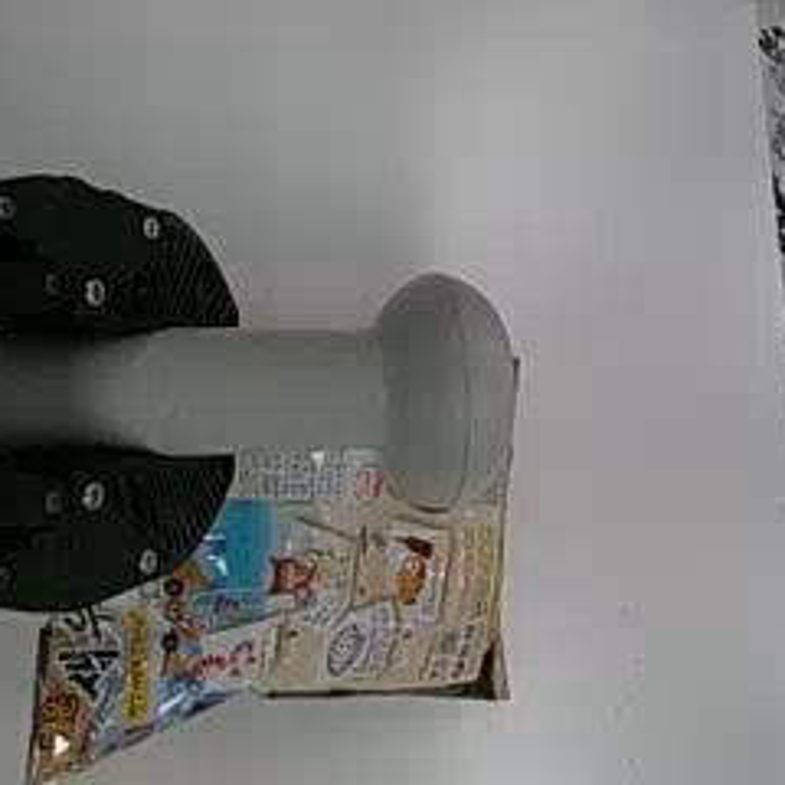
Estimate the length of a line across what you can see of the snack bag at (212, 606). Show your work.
Real size ≈ 18.6 cm
Endpoints: (41, 638), (501, 553)
Size in pixels = √((501 − 41)² + (638 − 553)²) = 468 px
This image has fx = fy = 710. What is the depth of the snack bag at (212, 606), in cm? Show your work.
Distance = focal length × real size / size in pixels = 710 × 18.6 / 468 = 28.2 cm
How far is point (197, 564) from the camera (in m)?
0.239
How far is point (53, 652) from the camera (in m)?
0.221
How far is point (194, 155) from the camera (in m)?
0.322
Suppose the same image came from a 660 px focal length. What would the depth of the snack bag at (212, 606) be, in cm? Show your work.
Distance = focal length × real size / size in pixels = 660 × 18.6 / 468 = 26.2 cm
